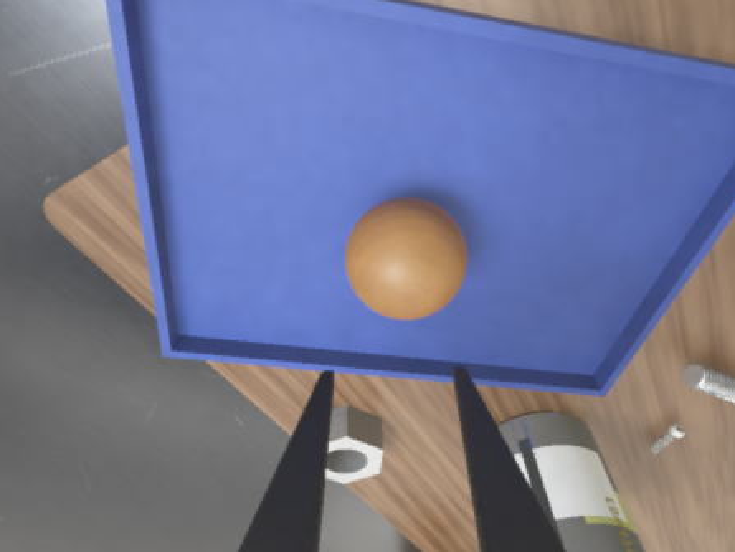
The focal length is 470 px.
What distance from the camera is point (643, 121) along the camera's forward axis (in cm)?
16.0

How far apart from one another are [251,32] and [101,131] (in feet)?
0.212

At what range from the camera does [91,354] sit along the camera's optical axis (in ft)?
0.753

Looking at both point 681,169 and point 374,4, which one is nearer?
point 374,4

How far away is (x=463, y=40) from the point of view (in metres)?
0.145

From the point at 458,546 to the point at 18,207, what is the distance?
356 millimetres

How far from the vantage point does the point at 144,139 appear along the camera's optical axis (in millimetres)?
155

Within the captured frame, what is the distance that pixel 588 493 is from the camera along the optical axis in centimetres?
21.6

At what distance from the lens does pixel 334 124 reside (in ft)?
0.525

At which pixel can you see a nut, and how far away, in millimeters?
[354,435], 240 millimeters

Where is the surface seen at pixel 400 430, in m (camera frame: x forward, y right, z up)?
(0.268, 0.019, -0.089)

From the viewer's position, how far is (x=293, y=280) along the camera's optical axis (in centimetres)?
19.9

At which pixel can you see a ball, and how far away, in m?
(405, 258), 0.145 m

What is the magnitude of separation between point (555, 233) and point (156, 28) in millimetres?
154

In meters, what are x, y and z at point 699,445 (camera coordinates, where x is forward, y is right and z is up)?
(0.281, 0.204, -0.104)

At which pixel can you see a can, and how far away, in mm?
[602,542], 198 mm

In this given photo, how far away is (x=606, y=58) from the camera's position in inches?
5.45

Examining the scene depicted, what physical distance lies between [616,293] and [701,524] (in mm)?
269

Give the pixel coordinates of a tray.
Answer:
[441,123]
